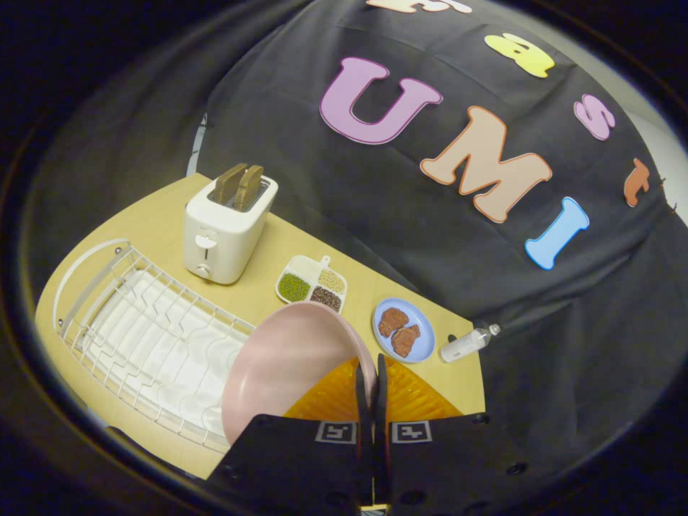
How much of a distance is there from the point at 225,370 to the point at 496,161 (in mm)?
880

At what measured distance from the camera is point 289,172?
0.75 m

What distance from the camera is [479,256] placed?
714 mm

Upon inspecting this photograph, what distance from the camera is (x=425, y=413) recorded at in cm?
6.9

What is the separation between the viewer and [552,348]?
615 mm

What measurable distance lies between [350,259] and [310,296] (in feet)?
0.73

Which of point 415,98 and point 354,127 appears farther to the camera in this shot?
point 354,127

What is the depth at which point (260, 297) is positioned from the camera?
0.50m

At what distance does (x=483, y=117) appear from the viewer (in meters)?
0.47

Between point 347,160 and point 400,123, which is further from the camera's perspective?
point 347,160

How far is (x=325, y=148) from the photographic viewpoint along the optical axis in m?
0.67

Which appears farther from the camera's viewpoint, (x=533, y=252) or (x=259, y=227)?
(x=533, y=252)

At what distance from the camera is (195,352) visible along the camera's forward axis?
319mm

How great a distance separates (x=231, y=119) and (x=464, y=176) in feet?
2.79

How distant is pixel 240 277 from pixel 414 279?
2.021ft

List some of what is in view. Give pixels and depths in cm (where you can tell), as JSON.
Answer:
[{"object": "small white bottle", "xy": [466, 344], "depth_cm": 51.4}, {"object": "pink plate", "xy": [282, 365], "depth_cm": 21.6}, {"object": "orange ribbed basket", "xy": [412, 394], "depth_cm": 8.5}, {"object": "white wire dish rack", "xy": [147, 330]}, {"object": "white toaster", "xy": [226, 229], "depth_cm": 36.1}]

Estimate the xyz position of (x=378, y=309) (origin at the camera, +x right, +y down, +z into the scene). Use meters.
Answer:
(0.086, 0.154, 0.590)

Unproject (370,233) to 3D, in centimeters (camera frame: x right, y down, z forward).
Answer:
(9.2, -9.6, 80.9)
